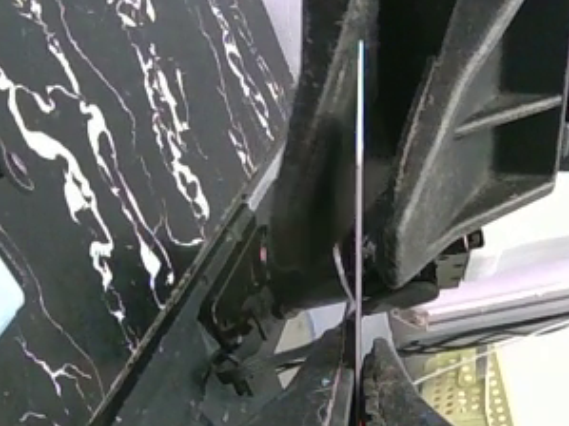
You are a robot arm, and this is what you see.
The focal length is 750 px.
what's the real distance the spot at (550, 65) to the spot at (109, 333)
[centimetres] Tell me briefly.
~24.9 centimetres
Is the spot at (109, 333) less than 62 centimetres away from where the picture was taken?
Yep.
distance from camera to the spot at (387, 366)? [centimetres] Tell me briefly.
12.0 centimetres or so.
Depth estimate for the spot at (267, 272), please. [centimetres] Tell me briefly.
Close to 51.1 centimetres.
What depth would a depth sensor at the camera report for the spot at (463, 250)? [centimetres] Tell me briefly.
The spot at (463, 250) sits about 44.7 centimetres away.
Looking at this photo, what's the depth of the spot at (566, 101)? [centimetres] Tell me briefly.
Maybe 18.3 centimetres.
So how far away from us is the spot at (550, 65) in this picture? [centimetres] Tell me briefly.
About 17.8 centimetres.
In this image, is the spot at (14, 198) over 17 centimetres away from the camera?
Yep.
